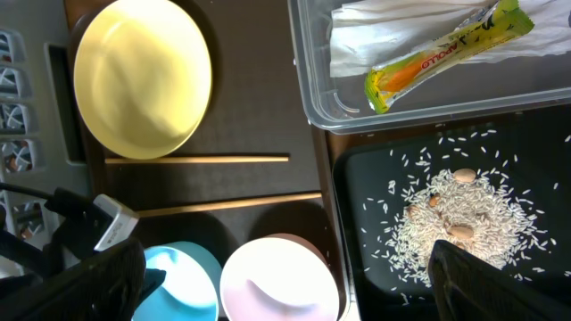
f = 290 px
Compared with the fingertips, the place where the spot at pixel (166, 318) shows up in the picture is lower.
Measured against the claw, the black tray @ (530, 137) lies right.
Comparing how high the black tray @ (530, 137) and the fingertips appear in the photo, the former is higher.
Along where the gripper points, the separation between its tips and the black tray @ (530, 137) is 17.5 cm.
